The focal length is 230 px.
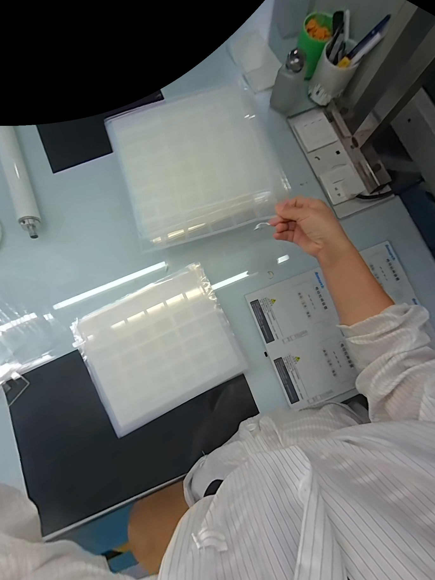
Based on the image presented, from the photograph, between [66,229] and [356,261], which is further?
[66,229]

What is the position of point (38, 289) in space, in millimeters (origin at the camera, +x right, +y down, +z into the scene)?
(-405, 0, 528)

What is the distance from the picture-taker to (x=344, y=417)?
1.249 feet

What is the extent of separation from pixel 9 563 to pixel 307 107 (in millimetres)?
938

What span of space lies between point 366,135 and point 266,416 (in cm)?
64.8

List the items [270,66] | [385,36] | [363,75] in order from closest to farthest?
1. [385,36]
2. [363,75]
3. [270,66]

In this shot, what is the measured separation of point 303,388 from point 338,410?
10.6 cm

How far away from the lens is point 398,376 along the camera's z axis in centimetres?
29.4

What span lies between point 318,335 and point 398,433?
0.298 metres

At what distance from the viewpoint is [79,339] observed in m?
0.470

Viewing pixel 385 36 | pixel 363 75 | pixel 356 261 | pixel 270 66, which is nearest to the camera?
pixel 356 261

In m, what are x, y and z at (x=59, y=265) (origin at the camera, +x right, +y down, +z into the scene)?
(-0.363, -0.056, 0.534)

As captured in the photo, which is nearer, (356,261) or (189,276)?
(356,261)

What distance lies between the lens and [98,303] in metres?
0.531

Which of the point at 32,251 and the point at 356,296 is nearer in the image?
the point at 356,296

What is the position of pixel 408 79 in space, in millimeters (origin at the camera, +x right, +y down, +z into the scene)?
(345, -379, 421)

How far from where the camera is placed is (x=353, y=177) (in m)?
0.587

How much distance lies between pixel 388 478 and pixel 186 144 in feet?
1.786

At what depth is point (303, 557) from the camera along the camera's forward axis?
132 mm

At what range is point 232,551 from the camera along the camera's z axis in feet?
0.575

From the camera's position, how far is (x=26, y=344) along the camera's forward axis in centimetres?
50.5

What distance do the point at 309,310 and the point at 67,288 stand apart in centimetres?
55.3

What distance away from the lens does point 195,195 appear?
42.8 cm
